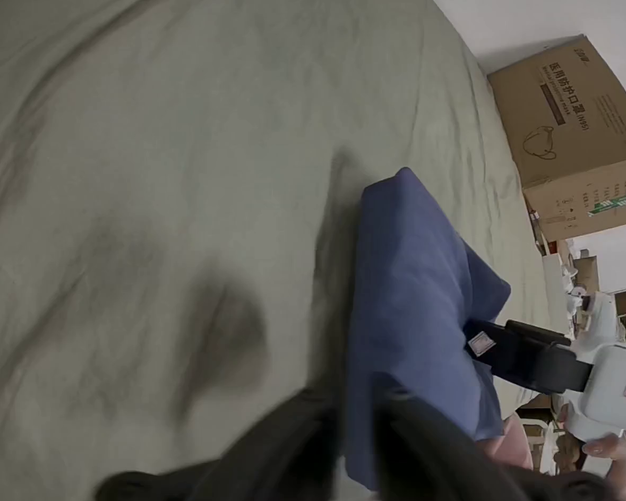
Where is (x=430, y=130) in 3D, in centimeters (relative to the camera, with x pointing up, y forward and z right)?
(14.7, 32.7, 13.9)

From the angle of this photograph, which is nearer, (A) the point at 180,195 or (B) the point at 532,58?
(A) the point at 180,195

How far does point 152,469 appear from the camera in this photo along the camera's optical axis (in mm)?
92

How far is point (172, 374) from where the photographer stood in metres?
0.111

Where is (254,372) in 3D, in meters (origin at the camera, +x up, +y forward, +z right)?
(-0.057, 0.135, -0.029)

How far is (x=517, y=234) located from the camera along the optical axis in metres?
0.552

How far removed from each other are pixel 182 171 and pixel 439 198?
0.833ft

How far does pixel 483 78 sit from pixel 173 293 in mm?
1180

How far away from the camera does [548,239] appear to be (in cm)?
102.3

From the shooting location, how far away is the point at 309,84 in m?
0.200

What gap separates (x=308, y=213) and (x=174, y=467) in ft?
0.490

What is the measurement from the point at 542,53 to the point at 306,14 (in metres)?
1.216

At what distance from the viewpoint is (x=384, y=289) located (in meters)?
0.158

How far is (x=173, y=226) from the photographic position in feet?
0.413

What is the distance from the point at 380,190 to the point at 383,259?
0.051m

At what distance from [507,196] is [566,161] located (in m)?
0.403

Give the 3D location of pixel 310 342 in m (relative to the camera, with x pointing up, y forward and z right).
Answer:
(-0.050, 0.159, -0.002)

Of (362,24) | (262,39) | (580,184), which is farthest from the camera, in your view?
(580,184)

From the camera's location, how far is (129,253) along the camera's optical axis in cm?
11.1

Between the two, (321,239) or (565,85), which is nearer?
(321,239)

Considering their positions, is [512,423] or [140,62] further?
[512,423]

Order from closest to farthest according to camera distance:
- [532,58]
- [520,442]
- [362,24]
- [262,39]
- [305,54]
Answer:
1. [262,39]
2. [305,54]
3. [362,24]
4. [520,442]
5. [532,58]

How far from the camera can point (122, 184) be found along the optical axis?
0.372ft
